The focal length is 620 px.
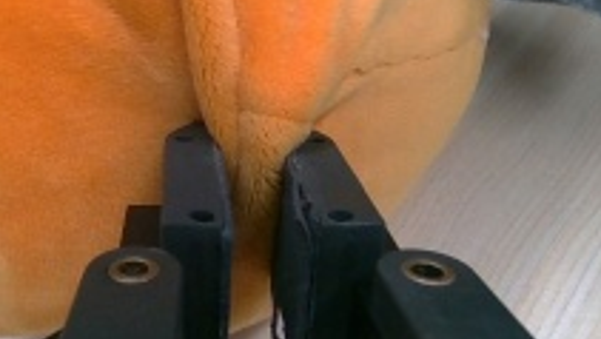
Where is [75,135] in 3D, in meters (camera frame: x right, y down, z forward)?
(-0.036, -0.005, 0.093)

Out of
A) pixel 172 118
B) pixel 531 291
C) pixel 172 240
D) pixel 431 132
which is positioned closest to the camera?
pixel 172 240

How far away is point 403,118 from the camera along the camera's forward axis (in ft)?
0.389

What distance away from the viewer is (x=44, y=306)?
10.7 cm

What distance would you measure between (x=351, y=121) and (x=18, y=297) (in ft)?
0.220

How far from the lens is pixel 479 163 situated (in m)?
0.198

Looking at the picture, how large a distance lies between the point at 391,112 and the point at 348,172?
30 mm

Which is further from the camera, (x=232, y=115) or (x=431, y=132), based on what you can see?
(x=431, y=132)

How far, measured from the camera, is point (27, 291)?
10.5 centimetres

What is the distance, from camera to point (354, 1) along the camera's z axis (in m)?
0.111

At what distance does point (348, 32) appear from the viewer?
0.096m

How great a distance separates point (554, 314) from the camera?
0.560 ft

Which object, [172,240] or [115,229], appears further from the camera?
[115,229]

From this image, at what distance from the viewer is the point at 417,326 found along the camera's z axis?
0.212ft

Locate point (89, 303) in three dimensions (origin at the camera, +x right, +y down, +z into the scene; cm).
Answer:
(-2.2, 1.4, 6.1)

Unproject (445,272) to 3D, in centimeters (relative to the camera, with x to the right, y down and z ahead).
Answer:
(1.6, 1.1, 7.3)

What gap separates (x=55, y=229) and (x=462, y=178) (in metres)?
0.130

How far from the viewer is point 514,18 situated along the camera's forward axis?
0.241m

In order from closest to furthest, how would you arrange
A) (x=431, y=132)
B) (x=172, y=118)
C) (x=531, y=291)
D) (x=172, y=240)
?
(x=172, y=240)
(x=172, y=118)
(x=431, y=132)
(x=531, y=291)

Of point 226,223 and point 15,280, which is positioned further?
point 15,280

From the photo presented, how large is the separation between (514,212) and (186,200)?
133 millimetres

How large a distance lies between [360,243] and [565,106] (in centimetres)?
16.2

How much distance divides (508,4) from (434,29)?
0.151m
